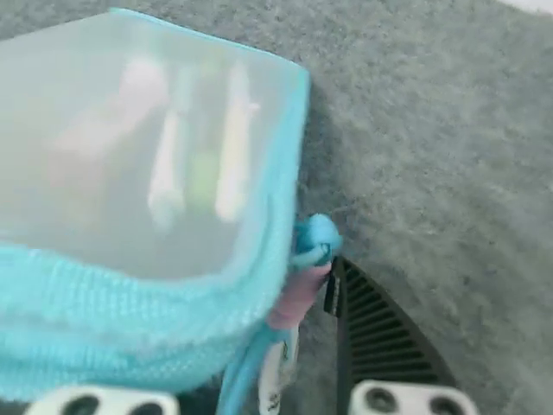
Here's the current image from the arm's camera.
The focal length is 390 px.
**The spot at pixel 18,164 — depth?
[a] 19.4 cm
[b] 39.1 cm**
a

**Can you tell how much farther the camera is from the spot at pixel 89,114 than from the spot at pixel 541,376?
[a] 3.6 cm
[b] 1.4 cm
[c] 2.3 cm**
a

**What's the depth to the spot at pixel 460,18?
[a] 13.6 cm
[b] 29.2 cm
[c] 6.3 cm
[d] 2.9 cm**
b

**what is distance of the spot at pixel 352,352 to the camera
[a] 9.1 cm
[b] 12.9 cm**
a

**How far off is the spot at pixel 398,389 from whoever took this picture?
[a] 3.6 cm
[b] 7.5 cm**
b

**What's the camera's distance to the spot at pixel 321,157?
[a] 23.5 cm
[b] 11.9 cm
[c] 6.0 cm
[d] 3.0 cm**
a

